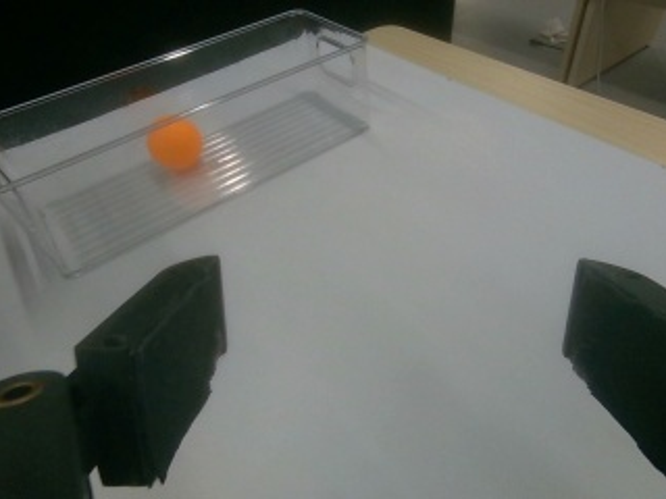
Operator: Does the ball at pixel <171, 142> sit beyond the 20 cm mark from the camera?
Robot: Yes.
